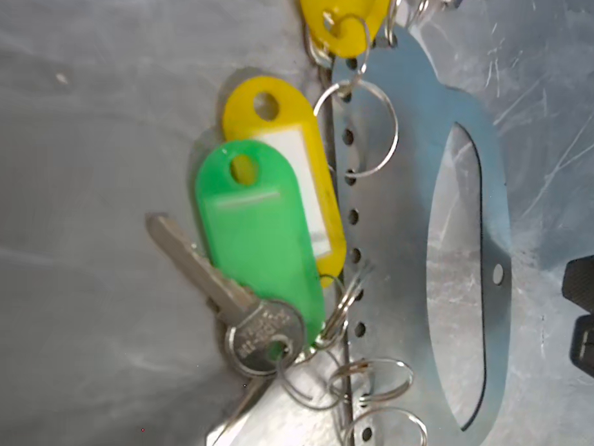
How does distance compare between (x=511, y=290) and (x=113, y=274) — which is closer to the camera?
(x=113, y=274)

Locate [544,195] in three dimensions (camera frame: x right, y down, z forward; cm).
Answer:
(10.9, -1.3, 17.5)

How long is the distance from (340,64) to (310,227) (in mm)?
43

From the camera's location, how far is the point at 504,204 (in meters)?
0.160

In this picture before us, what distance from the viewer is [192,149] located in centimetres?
10.6

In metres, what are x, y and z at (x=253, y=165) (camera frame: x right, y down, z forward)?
(-0.009, -0.012, 0.107)

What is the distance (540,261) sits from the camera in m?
0.173

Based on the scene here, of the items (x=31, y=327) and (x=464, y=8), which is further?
(x=464, y=8)

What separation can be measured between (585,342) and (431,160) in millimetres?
74

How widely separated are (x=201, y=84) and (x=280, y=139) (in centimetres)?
1.9

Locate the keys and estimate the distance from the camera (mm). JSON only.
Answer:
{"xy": [260, 328], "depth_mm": 108}

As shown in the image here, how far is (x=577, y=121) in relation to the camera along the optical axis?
0.621ft

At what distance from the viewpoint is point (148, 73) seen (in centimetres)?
10.3

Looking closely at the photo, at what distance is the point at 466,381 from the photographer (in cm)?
14.8

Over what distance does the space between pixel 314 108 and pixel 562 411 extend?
182 mm

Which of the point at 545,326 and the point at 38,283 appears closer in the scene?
the point at 38,283

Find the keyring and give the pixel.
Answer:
(345,304)

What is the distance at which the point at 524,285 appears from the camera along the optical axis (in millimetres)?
168

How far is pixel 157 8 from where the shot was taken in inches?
4.09
